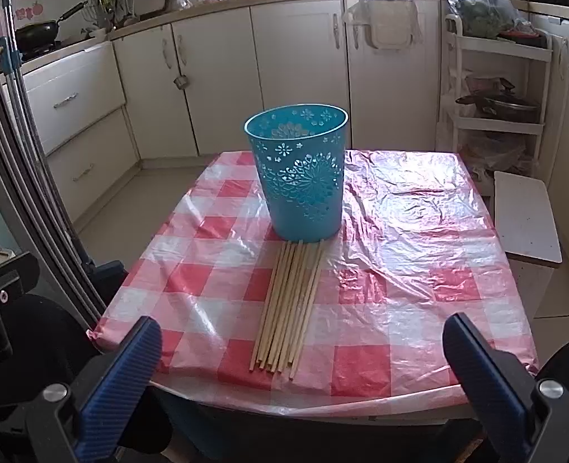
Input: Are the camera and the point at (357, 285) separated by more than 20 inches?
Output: no
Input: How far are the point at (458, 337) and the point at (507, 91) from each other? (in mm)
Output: 1269 millimeters
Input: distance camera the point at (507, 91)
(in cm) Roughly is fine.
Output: 97 centimeters
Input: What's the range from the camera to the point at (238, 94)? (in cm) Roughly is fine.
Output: 140 centimeters
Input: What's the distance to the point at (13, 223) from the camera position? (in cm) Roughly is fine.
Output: 47 centimeters
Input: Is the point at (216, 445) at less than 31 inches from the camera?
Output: yes
